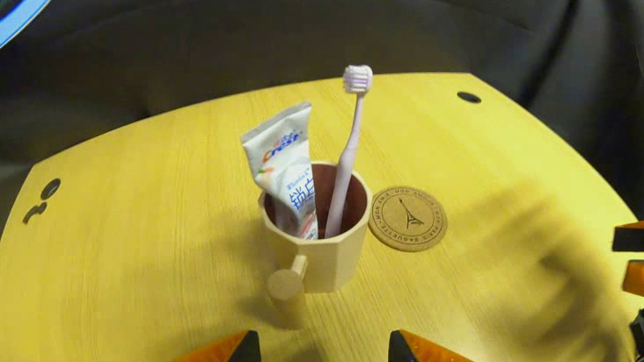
Input: From where the camera sits, does the peg handle near (x=287, y=288) lie nearer than the yellow wooden table near (x=138, y=242)?
Output: Yep
Input: Tell me the distance between the camera and the beige cup near (x=320, y=258). Use mm.
Output: 180
Input: How far is the point at (x=195, y=205) from where the picture was taken (mm)?
Output: 308
Input: Between the toothpaste tube near (x=286, y=163) and the round brown coaster near (x=408, y=219), which is at greater depth?
Output: round brown coaster
Input: What distance separates the point at (x=486, y=159) from the camera (mm)?
Output: 373
